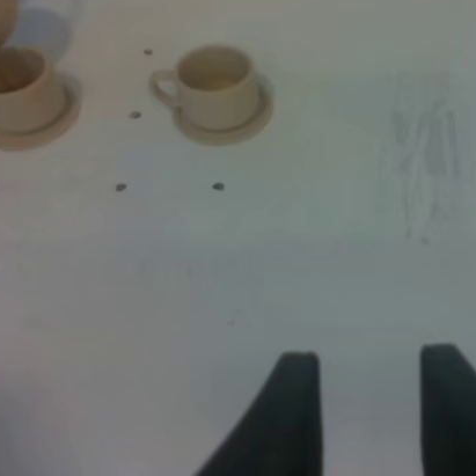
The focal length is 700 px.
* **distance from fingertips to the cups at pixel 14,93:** 42.9 centimeters
